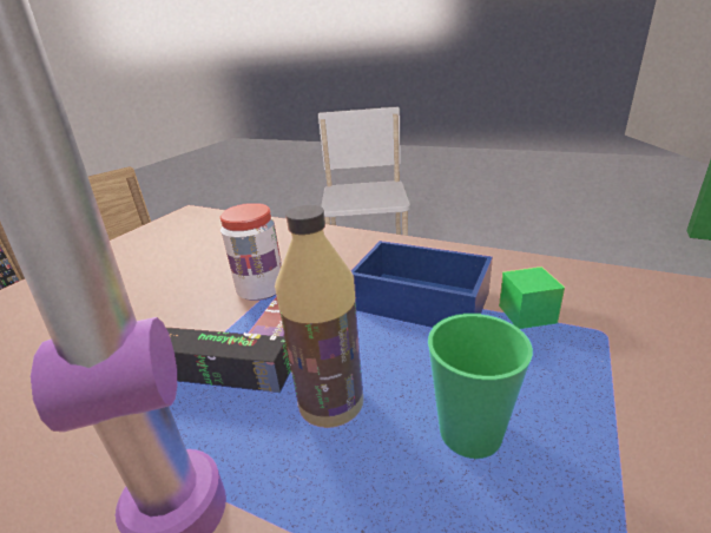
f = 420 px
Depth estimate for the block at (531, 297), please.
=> Around 479 mm.
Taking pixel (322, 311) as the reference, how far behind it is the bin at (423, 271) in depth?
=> Around 269 mm.
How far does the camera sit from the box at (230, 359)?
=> Around 426 mm.
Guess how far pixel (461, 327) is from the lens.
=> Around 363 mm.
